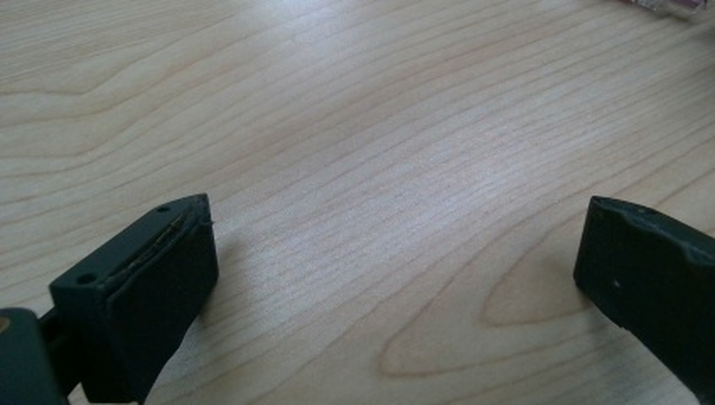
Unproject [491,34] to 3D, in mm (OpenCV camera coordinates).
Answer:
(48, -59, 129)

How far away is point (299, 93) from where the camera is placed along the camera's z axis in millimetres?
118

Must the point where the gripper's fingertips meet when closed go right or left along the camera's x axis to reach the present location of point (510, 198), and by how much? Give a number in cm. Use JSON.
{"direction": "right", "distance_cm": 3.3}

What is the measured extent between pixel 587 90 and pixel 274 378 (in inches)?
4.99

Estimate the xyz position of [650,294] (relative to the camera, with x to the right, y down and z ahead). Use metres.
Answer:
(0.053, 0.017, 0.065)

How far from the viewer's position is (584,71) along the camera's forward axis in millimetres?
122

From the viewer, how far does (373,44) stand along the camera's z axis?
5.01 inches

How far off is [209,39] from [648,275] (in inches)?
5.57

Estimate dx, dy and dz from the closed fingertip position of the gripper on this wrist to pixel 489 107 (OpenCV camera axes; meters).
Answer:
(0.032, -0.037, 0.003)

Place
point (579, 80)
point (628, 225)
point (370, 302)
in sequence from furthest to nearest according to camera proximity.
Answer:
point (579, 80), point (370, 302), point (628, 225)

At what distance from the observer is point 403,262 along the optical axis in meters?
0.10

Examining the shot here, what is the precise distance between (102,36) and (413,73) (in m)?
0.11

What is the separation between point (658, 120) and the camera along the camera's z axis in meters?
0.11

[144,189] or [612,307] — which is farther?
[144,189]

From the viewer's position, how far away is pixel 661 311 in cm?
6.3

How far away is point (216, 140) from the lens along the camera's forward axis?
111 millimetres

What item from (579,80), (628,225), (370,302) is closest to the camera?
(628,225)

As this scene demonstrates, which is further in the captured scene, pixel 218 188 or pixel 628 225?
pixel 218 188

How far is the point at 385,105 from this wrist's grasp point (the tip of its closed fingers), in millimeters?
37

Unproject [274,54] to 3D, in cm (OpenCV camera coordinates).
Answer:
(-2.8, -5.1, 12.6)

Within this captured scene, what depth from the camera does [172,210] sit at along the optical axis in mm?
74

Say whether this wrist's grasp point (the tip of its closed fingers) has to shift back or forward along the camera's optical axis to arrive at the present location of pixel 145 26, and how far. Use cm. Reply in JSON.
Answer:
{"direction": "forward", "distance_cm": 2.0}

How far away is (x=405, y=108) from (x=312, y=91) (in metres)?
0.03

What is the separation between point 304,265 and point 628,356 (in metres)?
0.08

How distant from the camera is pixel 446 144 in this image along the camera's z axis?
0.360 feet

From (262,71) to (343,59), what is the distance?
0.091ft

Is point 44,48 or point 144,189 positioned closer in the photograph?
point 144,189
